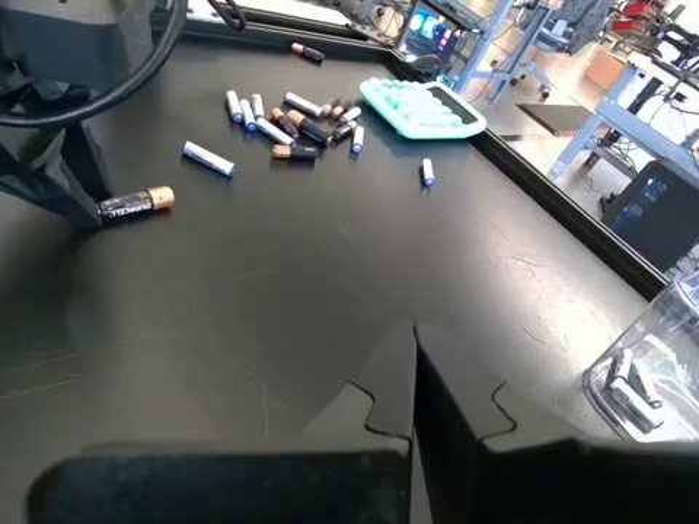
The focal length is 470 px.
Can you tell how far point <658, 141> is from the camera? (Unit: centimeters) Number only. 290.0
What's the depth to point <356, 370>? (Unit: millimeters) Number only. 288
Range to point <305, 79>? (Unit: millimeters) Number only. 573
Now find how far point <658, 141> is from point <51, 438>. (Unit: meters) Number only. 3.516
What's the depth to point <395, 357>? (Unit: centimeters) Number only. 8.1
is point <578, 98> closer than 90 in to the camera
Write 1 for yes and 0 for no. 0
